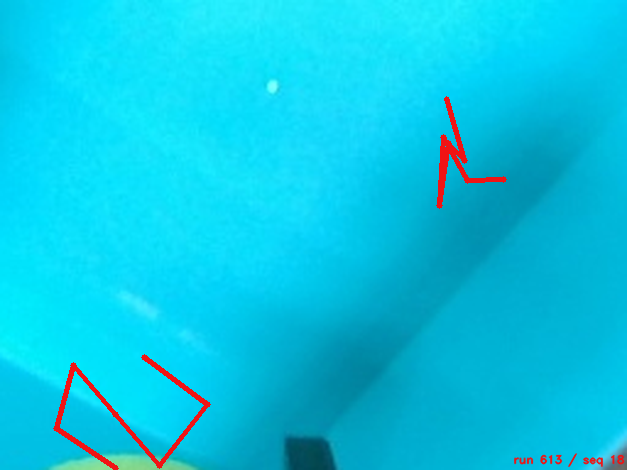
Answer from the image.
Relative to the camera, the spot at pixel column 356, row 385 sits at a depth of 40 cm.
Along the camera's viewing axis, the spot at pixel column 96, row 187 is 34 cm out.
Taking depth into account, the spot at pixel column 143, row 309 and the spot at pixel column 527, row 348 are 14 cm apart.
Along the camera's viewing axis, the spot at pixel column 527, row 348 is 33 cm out.
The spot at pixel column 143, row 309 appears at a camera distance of 37 cm.
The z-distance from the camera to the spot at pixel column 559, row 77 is 34 cm.
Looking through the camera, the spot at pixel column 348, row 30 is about 32 cm away.
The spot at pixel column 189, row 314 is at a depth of 37 cm.
